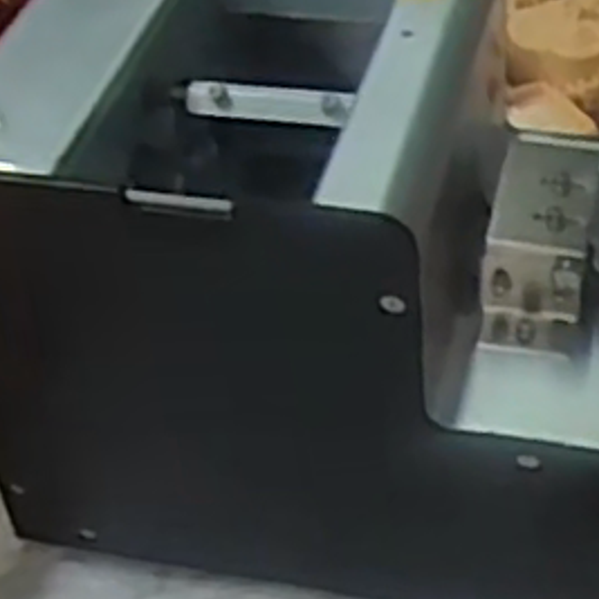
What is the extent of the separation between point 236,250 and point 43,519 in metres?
0.134

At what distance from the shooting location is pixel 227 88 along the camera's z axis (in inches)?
13.70

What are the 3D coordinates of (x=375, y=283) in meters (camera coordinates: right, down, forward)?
(0.017, -0.003, 0.298)

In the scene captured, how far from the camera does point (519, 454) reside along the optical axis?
1.059 ft

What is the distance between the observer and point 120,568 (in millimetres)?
403

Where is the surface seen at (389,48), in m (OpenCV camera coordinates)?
(0.022, -0.062, 0.334)

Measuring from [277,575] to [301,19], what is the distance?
0.162m

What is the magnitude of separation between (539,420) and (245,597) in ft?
0.374

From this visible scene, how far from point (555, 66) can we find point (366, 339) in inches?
9.72

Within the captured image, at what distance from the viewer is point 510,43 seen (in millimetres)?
521

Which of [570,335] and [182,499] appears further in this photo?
[182,499]

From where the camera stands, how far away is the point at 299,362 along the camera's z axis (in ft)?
1.069

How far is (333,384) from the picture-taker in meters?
0.324

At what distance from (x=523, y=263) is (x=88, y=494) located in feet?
0.460

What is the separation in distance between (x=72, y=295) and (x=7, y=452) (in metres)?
0.072

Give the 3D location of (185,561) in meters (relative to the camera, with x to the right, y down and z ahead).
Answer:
(-0.033, 0.076, 0.396)

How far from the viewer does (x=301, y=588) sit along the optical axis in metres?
0.389

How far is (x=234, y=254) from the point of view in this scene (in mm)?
307

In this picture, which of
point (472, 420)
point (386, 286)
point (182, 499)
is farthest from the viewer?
point (182, 499)

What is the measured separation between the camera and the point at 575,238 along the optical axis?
0.340 metres

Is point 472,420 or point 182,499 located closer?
point 472,420

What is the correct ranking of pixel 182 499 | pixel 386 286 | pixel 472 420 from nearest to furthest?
1. pixel 386 286
2. pixel 472 420
3. pixel 182 499

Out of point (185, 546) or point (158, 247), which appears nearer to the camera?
point (158, 247)
